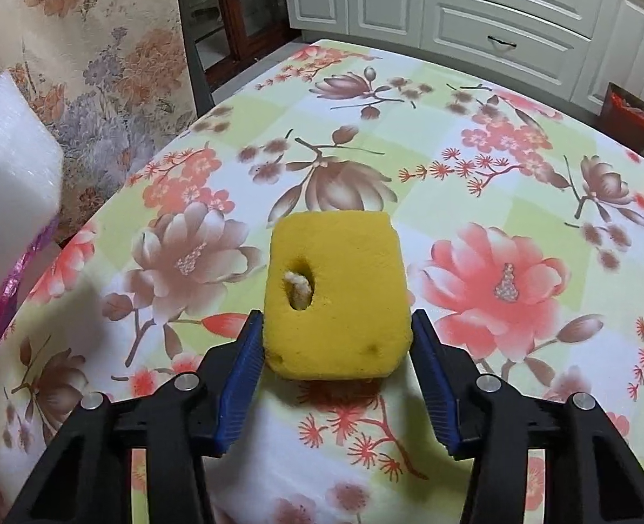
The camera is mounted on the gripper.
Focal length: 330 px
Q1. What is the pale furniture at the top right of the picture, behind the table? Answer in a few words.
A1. white cabinets with drawers

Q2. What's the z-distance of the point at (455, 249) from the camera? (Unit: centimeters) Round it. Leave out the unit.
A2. 16

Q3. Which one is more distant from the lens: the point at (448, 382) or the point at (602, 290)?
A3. point at (602, 290)

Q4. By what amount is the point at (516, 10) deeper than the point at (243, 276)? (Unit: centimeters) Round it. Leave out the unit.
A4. 69

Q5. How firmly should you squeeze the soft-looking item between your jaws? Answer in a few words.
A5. gently, to avoid crushing it

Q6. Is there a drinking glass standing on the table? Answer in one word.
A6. No

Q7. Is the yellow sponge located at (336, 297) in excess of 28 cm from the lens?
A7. No.

